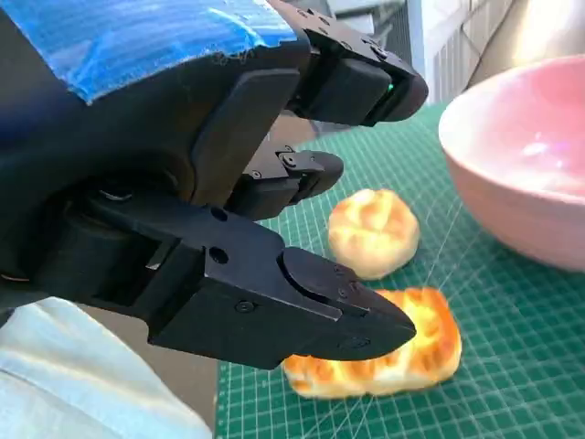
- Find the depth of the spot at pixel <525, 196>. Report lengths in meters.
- 0.190 m
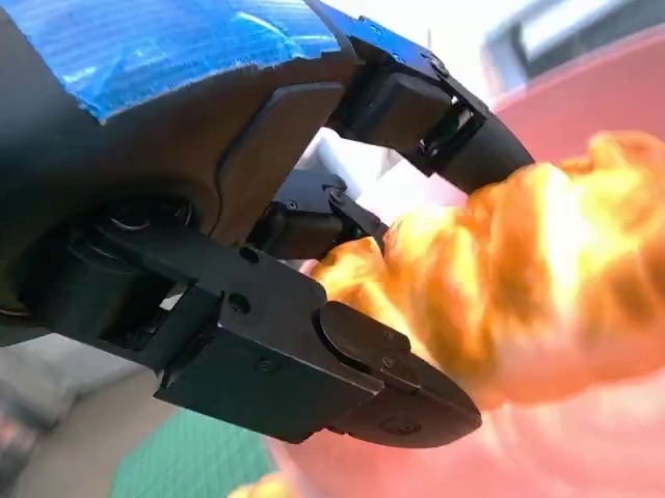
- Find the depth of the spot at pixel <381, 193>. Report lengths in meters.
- 0.200 m
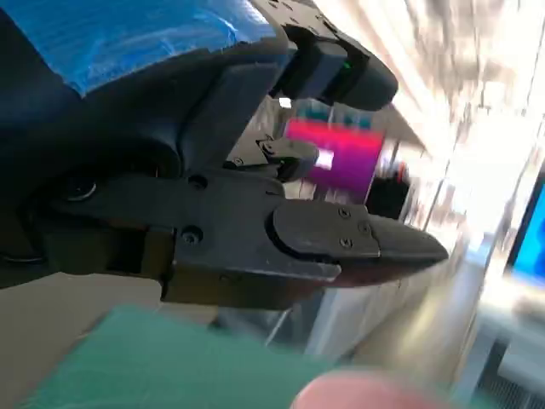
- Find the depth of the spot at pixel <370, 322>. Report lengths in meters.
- 2.102 m
